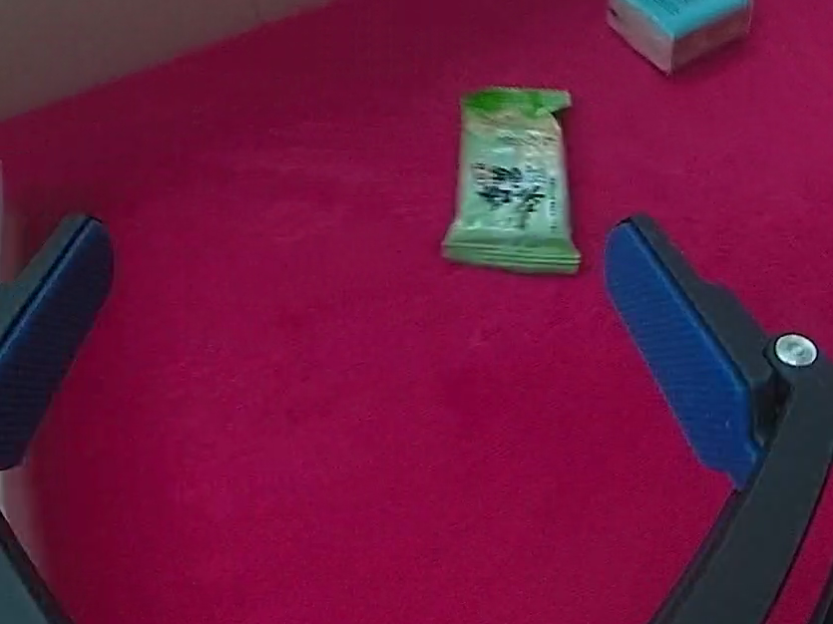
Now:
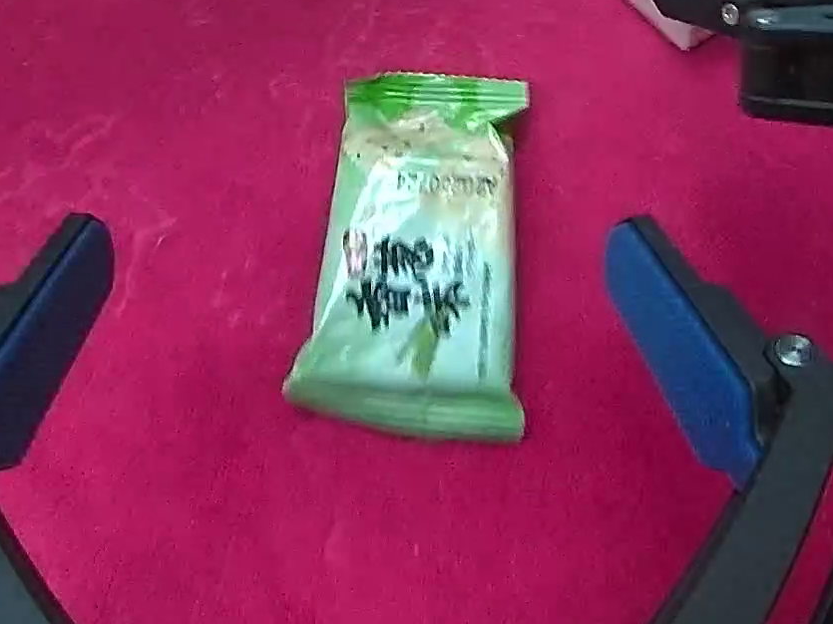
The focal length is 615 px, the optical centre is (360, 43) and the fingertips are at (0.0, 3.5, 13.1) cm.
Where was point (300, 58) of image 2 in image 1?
[430, 86]
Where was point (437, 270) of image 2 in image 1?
[525, 181]
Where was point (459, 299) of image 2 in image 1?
[538, 194]
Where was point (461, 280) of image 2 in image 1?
[539, 185]
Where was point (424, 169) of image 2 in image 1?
[512, 137]
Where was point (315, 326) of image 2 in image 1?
[458, 215]
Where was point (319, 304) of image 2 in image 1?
[462, 201]
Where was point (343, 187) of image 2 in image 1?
[467, 147]
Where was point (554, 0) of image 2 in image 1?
[584, 48]
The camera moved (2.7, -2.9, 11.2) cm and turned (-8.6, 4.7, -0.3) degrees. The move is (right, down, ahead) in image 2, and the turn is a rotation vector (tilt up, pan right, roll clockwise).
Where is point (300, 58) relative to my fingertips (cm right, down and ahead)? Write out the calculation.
In image 1: (430, 86)
Lens distortion: small
With the camera's turn undone = (430, 86) rotated by (8.6, -4.7, 0.3) degrees = (379, -6)
Parallax in x = 379 - 300 = 79 px
Pixels from centre = 379 - 360 = 19 px
Depth = (focal length × move right - pixels from centre × move ahead) / parallax = (615 × 2.7 - 19 × 11.2) / 79 = (1660.5 - 212.8) / 79 = 1447.7 / 79 = 18.3 cm
Right of the camera = (x - centre x) × depth / focal length = (300 - 360) × 18.3 / 615 = -1.8 cm
Down from the camera = (y - centre y) × depth / focal length = (58 - 43) × 18.3 / 615 = 0.4 cm
Offset = (right, down, depth) - fingertips = (-1.8, 0.4, 18.3) - (0.0, 3.5, 13.1) = (-1.8, -3.1, 5.2) cm
Between the fingers? no
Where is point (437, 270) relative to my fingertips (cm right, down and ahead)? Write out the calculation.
In image 1: (525, 181)
Lens distortion: small
With the camera's turn undone = (525, 181) rotated by (8.6, -4.7, 0.3) degrees = (468, 86)
Parallax in y = 86 - 270 = -184 px
Pixels from centre = 86 - 43 = 43 px
Depth = (focal length × move down - pixels from centre × move ahead) / parallax = (615 × (-2.9) - 43 × 11.2) / (-184) = (-1783.5 - 481.6) / (-184) = -2265.1 / (-184) = 12.3 cm
Right of the camera ≈ 1.6 cm
Down from the camera ≈ 4.8 cm
Offset = (right, down, depth) - fingertips = (1.6, 4.8, 12.3) - (0.0, 3.5, 13.1) = (1.6, 1.3, -0.8) cm
Between the fingers? maybe
